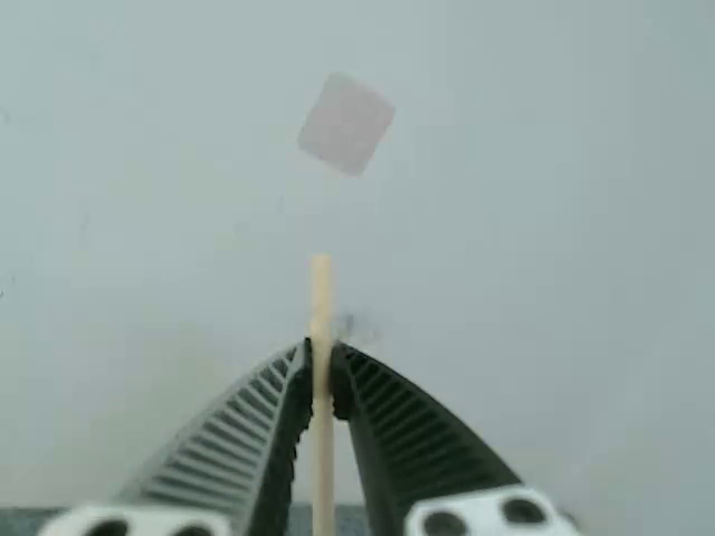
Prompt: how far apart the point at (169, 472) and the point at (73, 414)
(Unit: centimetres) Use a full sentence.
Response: distance from the point at (169, 472) to the point at (73, 414) is roughly 33.5 cm

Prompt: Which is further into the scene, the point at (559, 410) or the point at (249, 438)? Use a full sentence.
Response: Of the point at (559, 410) and the point at (249, 438), the one sitting further away is the point at (559, 410).

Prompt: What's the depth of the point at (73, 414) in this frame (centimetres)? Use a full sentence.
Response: The point at (73, 414) appears at a camera distance of 36.4 cm.

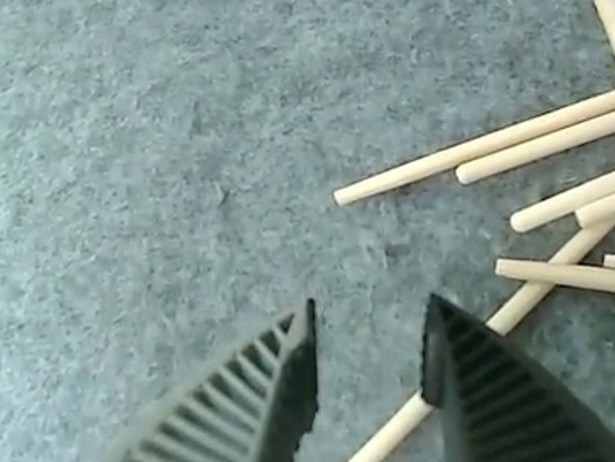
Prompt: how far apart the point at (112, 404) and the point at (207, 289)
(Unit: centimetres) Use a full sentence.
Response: distance from the point at (112, 404) to the point at (207, 289) is roughly 4.2 cm

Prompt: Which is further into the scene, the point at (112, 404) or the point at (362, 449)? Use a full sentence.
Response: Of the point at (112, 404) and the point at (362, 449), the one sitting further away is the point at (112, 404).

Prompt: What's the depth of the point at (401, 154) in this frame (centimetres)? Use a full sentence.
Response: The point at (401, 154) appears at a camera distance of 21.8 cm.

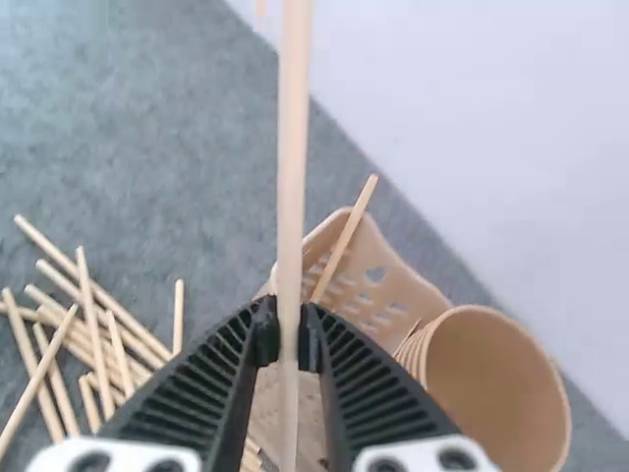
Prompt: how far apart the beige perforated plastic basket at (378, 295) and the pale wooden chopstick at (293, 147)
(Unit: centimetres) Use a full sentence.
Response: distance from the beige perforated plastic basket at (378, 295) to the pale wooden chopstick at (293, 147) is roughly 16.9 cm

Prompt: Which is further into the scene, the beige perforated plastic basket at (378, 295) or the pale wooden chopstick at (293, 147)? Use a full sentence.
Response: Of the beige perforated plastic basket at (378, 295) and the pale wooden chopstick at (293, 147), the one sitting further away is the beige perforated plastic basket.

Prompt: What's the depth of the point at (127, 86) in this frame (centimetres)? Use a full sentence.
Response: The point at (127, 86) appears at a camera distance of 40.0 cm.

